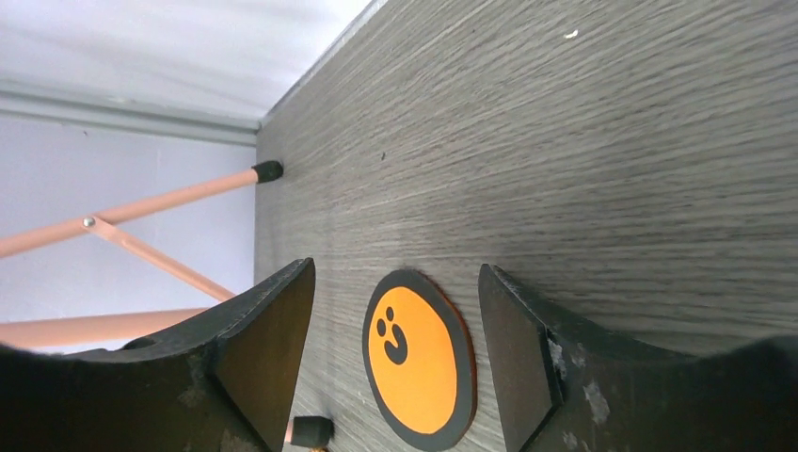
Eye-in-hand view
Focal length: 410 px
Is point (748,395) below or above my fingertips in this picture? below
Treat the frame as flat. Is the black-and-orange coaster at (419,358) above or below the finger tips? below
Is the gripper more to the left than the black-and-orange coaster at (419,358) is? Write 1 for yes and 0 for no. 1
